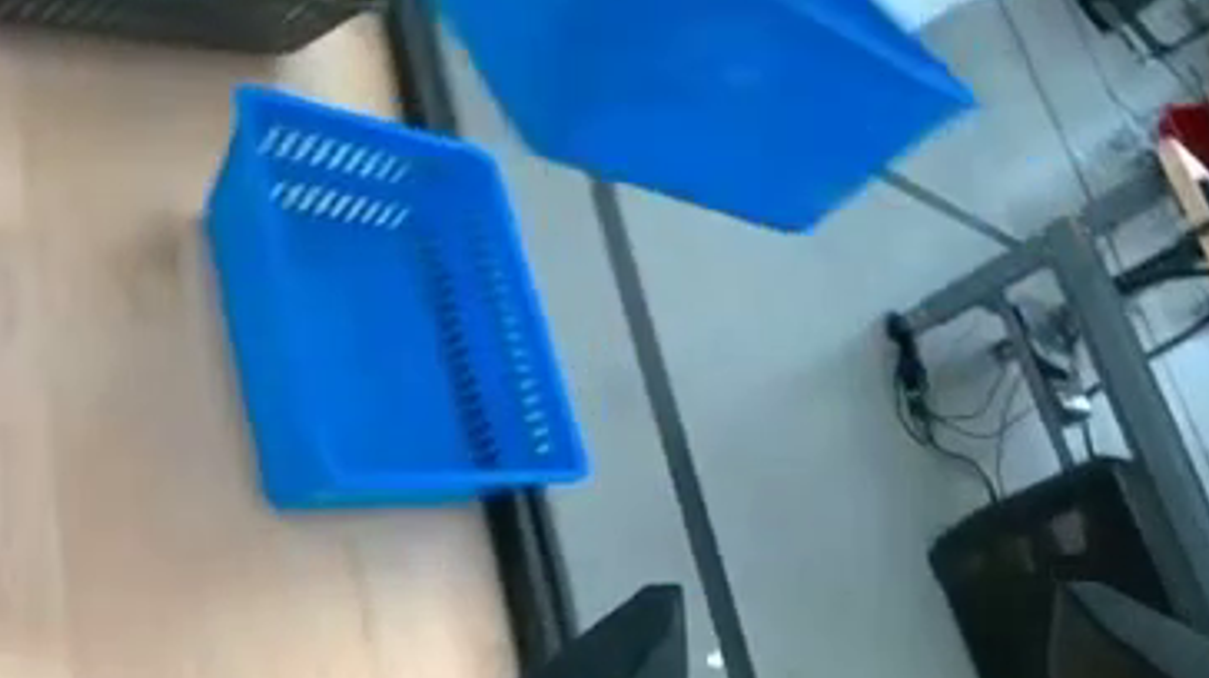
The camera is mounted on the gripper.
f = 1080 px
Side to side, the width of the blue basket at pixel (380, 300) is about 4.5 inches.
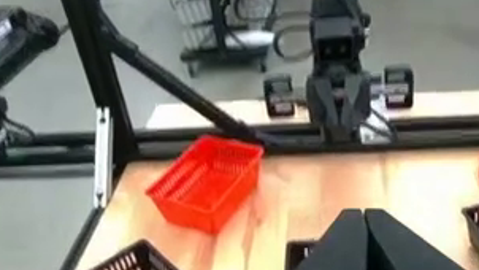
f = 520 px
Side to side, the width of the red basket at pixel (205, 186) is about 6.2 inches.
